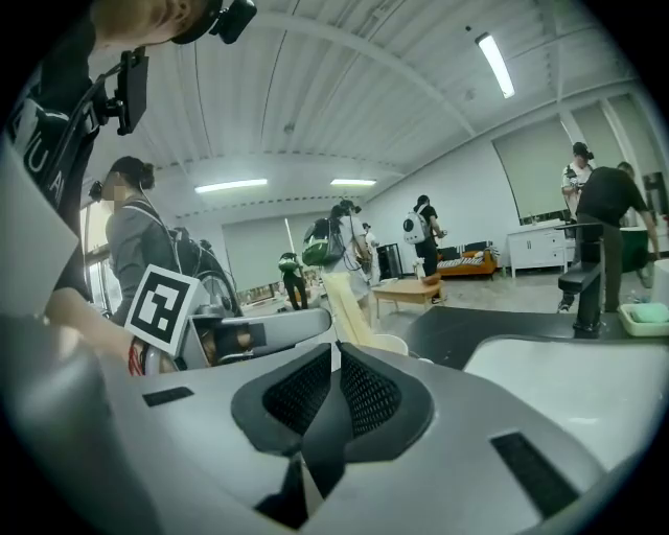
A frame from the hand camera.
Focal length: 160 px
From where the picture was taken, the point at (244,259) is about 3.75 metres away.
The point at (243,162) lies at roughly 1.98 metres from the camera.
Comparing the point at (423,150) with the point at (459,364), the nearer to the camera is the point at (459,364).
